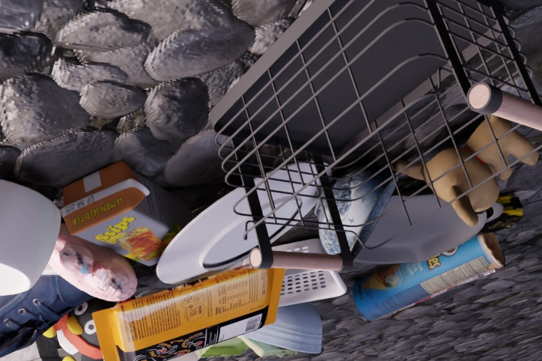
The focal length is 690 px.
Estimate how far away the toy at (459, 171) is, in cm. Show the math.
Endpoints: (509, 122), (436, 196)
True size ≈ 10.6 cm
Size in the image = √((509 − 436)² + (196 − 122)²) = 104 px
Depth = focal length × true size ÷ size in the image = 690 × 10.6 ÷ 104 = 70.3 cm
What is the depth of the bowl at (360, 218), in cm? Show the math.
Endpoints: (371, 173), (326, 253)
True size ≈ 9.7 cm
Size in the image = √((371 − 326)² + (253 − 173)²) = 92 px
Depth = focal length × true size ÷ size in the image = 690 × 9.7 ÷ 92 = 72.7 cm
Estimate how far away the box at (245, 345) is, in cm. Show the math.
Endpoints: (199, 352), (295, 351)
True size ≈ 15.5 cm
Size in the image = √((295 − 199)² + (352 − 351)²) = 96 px
Depth = focal length × true size ÷ size in the image = 690 × 15.5 ÷ 96 = 111.4 cm
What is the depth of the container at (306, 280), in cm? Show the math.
Endpoints: (279, 299), (346, 288)
True size ≈ 8.6 cm
Size in the image = √((346 − 279)² + (299 − 288)²) = 68 px
Depth = focal length × true size ÷ size in the image = 690 × 8.6 ÷ 68 = 87.3 cm
